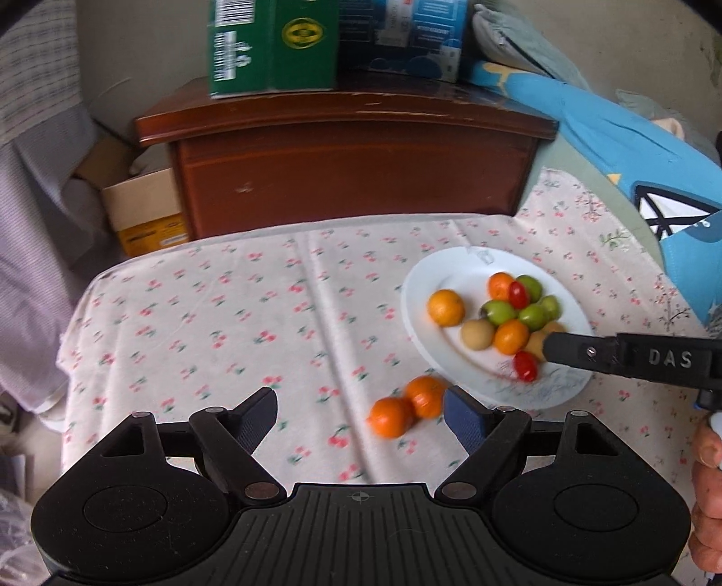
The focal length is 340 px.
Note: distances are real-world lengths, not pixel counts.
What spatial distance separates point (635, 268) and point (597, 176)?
0.12 metres

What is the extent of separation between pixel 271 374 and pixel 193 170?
0.699 feet

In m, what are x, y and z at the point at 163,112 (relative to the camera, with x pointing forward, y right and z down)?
(0.221, -0.175, -0.177)

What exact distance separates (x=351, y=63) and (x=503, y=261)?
0.41m

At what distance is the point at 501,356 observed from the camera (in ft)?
0.90

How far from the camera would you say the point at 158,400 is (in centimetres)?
22.1

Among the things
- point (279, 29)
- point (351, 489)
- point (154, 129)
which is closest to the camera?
point (351, 489)

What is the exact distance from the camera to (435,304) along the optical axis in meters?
0.28

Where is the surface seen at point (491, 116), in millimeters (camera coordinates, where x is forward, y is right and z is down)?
(315, 149, -221)

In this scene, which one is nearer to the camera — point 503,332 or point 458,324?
point 503,332

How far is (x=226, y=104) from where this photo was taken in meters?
0.23

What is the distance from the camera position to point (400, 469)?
209 mm

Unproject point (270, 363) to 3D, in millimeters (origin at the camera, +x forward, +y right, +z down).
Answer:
(259, -72, 42)

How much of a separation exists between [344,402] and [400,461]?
60 millimetres

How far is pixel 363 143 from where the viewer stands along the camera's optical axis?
0.32 meters

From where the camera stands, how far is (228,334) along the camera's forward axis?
10.83 inches

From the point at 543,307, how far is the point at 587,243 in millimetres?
150

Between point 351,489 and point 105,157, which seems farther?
point 105,157

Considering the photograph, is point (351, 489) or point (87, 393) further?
point (87, 393)

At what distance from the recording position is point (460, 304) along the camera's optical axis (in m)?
0.28

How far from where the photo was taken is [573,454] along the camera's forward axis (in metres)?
0.07

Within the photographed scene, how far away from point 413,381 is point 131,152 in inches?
26.81

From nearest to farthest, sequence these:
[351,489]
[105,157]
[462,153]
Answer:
[351,489] → [462,153] → [105,157]
